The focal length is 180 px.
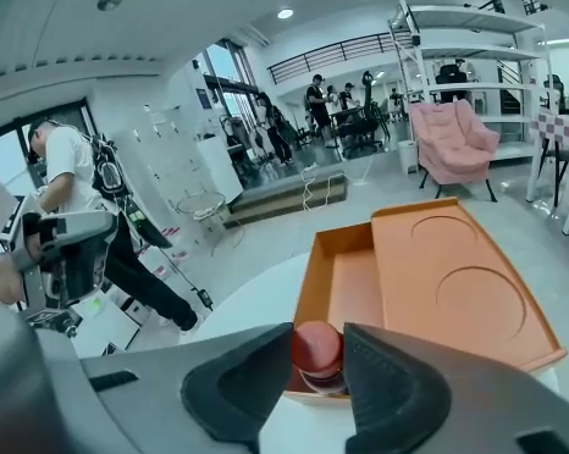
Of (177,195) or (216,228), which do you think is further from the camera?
(216,228)

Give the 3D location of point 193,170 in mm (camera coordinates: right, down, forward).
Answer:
(-1284, -787, 2478)

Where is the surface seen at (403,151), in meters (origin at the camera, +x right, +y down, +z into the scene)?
(1.501, -0.996, 1.984)

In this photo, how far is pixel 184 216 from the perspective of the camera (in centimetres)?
223.8

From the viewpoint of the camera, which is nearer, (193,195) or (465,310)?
(465,310)

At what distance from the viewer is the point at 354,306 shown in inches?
9.18

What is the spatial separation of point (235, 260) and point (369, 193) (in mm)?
1729

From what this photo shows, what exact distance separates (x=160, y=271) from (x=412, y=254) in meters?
2.488

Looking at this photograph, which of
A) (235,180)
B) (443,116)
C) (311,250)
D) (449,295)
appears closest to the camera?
(449,295)

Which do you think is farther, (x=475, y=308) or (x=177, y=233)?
(x=177, y=233)

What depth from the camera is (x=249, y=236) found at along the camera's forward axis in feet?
7.669

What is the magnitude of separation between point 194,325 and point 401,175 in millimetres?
2847

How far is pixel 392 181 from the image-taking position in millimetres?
2069

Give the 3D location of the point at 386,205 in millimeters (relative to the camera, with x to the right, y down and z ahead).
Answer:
(1027, -226, 1686)

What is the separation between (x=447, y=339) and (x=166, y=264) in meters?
2.572

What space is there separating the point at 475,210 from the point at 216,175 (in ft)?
10.740

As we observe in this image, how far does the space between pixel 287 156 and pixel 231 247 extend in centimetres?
265.7

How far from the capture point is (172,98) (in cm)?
269.0

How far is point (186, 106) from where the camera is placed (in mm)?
2423

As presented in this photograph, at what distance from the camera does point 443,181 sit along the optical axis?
1.147 meters

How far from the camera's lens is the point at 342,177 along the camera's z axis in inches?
96.13

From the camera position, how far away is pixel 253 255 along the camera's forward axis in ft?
6.317

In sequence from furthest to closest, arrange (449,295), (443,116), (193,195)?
(193,195) > (443,116) > (449,295)
